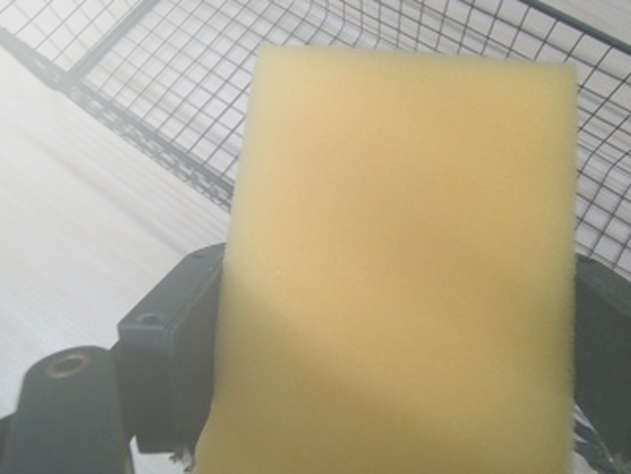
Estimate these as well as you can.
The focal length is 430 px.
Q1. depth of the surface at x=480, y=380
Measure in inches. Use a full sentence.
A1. The distance from the camera to the surface at x=480, y=380 is 3.0 in.

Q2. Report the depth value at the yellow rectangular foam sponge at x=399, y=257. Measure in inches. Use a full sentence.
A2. From where the picture was taken, the yellow rectangular foam sponge at x=399, y=257 is about 3.2 in away.

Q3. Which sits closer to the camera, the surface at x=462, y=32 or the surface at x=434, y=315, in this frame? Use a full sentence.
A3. Of the surface at x=462, y=32 and the surface at x=434, y=315, the shallower in depth is the surface at x=434, y=315.

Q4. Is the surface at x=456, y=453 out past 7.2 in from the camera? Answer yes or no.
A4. No.

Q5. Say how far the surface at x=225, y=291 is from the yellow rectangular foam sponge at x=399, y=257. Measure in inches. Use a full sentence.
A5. distance from the surface at x=225, y=291 to the yellow rectangular foam sponge at x=399, y=257 is roughly 1.3 in

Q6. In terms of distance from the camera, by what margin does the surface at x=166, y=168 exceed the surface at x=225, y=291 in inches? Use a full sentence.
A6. The front-to-back separation from the surface at x=225, y=291 back to the surface at x=166, y=168 is 6.9 in.

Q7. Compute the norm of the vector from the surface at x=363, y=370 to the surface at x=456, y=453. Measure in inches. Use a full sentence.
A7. The direct distance between the surface at x=363, y=370 and the surface at x=456, y=453 works out to 0.9 in.

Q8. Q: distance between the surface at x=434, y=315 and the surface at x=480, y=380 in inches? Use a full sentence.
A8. The distance separating the surface at x=434, y=315 and the surface at x=480, y=380 is roughly 0.6 in.

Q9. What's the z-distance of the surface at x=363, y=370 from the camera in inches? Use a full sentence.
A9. In this image, the depth of the surface at x=363, y=370 is roughly 3.1 in.

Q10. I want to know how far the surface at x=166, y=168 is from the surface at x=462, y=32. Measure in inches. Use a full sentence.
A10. In the real scene, the surface at x=166, y=168 and the surface at x=462, y=32 are separated by 7.9 in, point to point.

